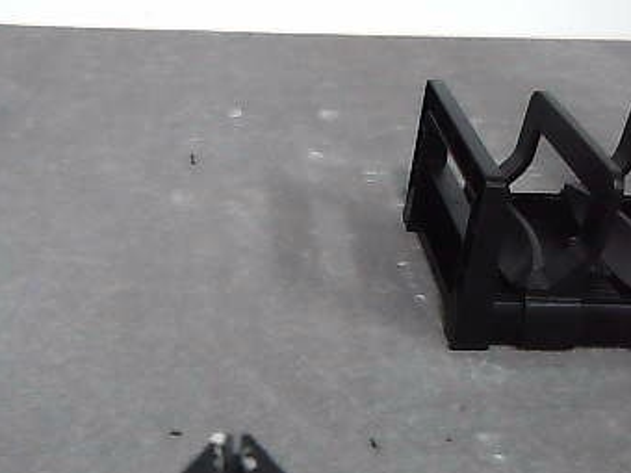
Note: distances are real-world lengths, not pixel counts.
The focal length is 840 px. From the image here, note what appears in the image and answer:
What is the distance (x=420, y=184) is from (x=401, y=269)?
0.054 m

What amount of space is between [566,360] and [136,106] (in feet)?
1.123

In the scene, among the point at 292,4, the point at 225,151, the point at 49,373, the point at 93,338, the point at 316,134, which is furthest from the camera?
the point at 292,4

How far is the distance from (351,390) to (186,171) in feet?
0.680

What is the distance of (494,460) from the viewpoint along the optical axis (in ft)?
0.992

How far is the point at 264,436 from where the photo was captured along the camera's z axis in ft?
0.986

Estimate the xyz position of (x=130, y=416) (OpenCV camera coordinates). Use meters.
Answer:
(-0.068, 0.066, 0.303)

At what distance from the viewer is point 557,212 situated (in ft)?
1.421

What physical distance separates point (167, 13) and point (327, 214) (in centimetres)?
35.9

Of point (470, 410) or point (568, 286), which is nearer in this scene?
point (470, 410)

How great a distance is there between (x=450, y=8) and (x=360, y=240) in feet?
1.303

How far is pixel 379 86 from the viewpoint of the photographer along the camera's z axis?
2.108ft

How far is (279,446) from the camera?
0.976ft

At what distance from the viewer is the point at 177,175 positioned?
1.592 feet

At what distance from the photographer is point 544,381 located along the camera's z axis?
1.135 feet

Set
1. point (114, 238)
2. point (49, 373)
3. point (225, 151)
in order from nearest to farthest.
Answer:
point (49, 373), point (114, 238), point (225, 151)

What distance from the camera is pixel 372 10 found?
0.760 metres

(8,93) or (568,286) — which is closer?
(568,286)

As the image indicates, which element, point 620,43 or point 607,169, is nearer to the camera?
point 607,169

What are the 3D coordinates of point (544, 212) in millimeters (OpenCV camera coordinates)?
(112, -11, 430)

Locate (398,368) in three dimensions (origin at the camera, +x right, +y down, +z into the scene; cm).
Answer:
(3.3, 5.4, 34.4)

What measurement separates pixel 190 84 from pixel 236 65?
0.180 ft

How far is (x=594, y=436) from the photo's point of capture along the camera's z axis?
0.320m
